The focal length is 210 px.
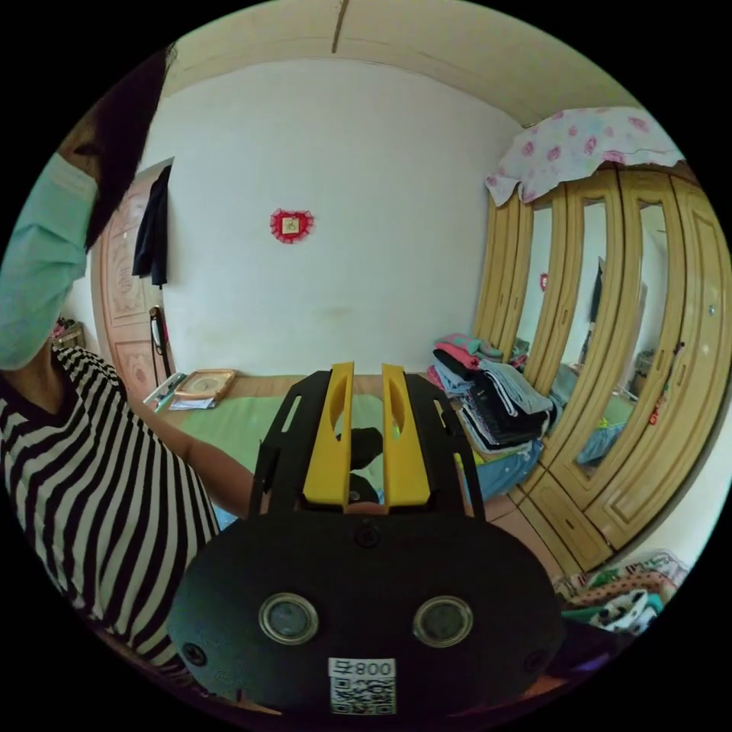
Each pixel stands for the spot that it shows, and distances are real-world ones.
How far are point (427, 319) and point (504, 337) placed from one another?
22.63 inches

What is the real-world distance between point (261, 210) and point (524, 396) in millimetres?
1866

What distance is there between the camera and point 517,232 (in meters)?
1.011

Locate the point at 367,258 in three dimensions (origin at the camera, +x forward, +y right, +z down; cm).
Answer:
(132.6, 3.4, -75.9)

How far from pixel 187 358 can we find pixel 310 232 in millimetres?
1376

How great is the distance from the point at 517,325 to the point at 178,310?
2.439 m

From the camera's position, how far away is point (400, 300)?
1.471 metres

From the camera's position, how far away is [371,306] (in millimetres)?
1464

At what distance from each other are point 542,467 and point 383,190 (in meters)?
1.973

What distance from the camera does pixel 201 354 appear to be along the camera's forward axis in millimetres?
1429

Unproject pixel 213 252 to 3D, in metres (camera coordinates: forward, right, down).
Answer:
(1.143, -1.041, -0.831)

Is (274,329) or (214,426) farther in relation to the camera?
(274,329)

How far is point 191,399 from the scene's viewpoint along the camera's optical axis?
3.950 ft

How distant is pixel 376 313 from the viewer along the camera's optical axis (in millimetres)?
1489

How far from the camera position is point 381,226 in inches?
48.90

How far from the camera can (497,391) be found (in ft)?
3.102

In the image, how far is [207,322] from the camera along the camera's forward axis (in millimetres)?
1340

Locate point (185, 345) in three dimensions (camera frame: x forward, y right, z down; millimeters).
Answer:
(1378, -1427, -222)

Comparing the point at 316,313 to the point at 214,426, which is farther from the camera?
the point at 316,313

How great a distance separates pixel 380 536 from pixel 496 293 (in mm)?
1701
